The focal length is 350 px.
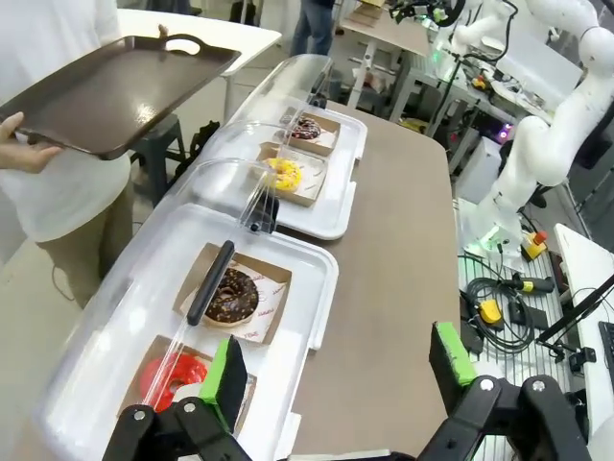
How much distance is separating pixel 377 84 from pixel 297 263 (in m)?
2.260

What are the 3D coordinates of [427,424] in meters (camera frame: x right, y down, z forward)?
(0.185, 0.289, 0.453)

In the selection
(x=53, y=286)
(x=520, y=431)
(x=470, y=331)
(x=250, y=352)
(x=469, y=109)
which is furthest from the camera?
(x=469, y=109)

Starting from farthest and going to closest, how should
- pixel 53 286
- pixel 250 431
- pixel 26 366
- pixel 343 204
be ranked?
pixel 53 286 → pixel 26 366 → pixel 343 204 → pixel 250 431

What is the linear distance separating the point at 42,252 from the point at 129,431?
72.74 inches

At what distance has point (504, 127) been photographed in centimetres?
240.7

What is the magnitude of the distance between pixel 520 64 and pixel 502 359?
204.4 cm

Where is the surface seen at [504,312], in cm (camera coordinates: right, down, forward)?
(53.1, 20.8, 81.3)

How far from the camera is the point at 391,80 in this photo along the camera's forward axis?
285.9 centimetres

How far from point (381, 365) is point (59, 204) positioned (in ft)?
2.326

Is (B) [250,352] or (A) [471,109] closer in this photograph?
(B) [250,352]

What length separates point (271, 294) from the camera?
0.535m

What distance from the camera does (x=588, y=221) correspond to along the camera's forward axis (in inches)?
110.01

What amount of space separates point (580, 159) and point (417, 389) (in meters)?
2.663

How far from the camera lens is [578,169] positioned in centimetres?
301.0

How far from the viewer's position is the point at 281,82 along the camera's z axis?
63.8 centimetres

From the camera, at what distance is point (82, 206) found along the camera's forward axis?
67.5 centimetres

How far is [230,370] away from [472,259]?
37.04 inches

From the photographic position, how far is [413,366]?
1.688 ft

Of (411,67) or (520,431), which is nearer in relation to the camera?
(520,431)

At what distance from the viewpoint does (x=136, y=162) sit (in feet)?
6.099

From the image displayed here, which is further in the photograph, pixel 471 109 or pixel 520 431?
pixel 471 109

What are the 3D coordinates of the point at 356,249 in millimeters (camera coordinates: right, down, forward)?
(94, 27, 644)
